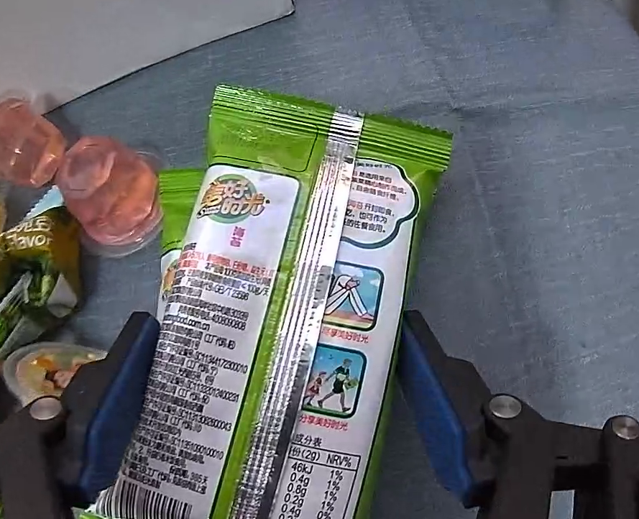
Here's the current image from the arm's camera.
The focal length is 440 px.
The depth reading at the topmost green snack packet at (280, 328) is 0.108 m.
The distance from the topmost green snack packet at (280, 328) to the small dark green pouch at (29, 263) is 0.096 m.
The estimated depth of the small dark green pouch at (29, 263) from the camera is 0.132 m.
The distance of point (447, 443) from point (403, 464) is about 0.053 m.
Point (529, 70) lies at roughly 0.161 m from the camera.
